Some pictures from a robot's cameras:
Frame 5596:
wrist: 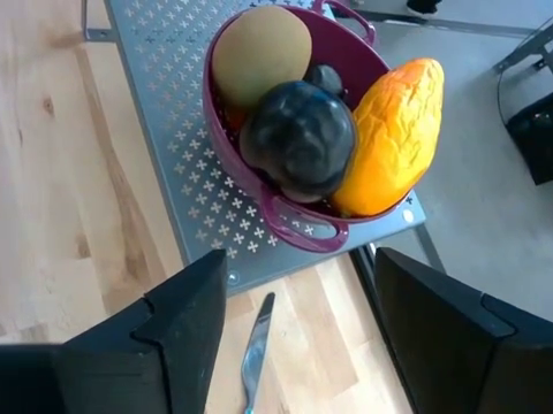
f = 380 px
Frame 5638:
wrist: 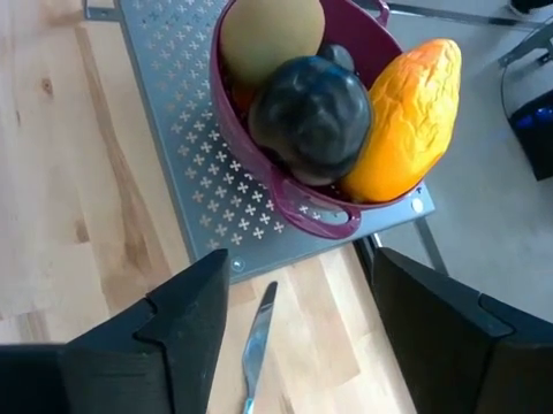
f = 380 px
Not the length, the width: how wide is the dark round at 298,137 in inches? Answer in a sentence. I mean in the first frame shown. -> The real-world width of the dark round at 298,137 is close to 2.0 inches.
